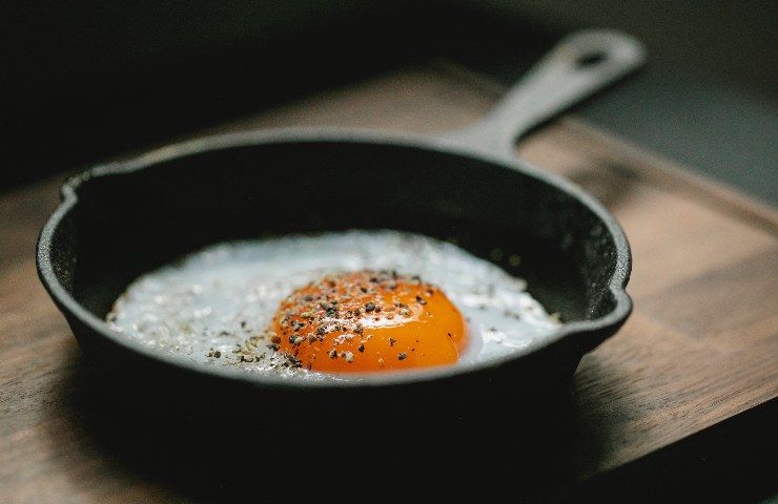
Depth of the skillet handle at <554, 86> minus depth of the fried egg at <333, 306>? (Unit: cm) A rough figure will do.

Approx. 6 cm

Is the distance from the camera to the spot at pixel <24, 413> smaller than the distance from the camera to the cast iron skillet at <356, 195>?

Yes

How far away from the viewer does the egg yolk at <368, 324> sit? (Unit: cm) A rough figure will do.

Approx. 29 cm

What distance separates the egg yolk at <368, 324> from the spot at pixel <464, 165>? (Unit: cm) A rough figure will do.

Approx. 6 cm

Tell me the distance from the viewpoint to the spot at pixel <464, 165>. (Unit: cm) A rough figure will do.

Approx. 33 cm

What depth does the camera see the spot at pixel <525, 295> at? (Unit: cm) A rough figure will do.

Approx. 32 cm

How far is the spot at pixel <466, 287> from where the picture was taken? (Unit: cm) A rough figure will do.

Approx. 32 cm

dist the fried egg at <333, 306> to the cast iron skillet at <356, 195>? (Unit: cm) A rough figure will do.

Approx. 6 cm

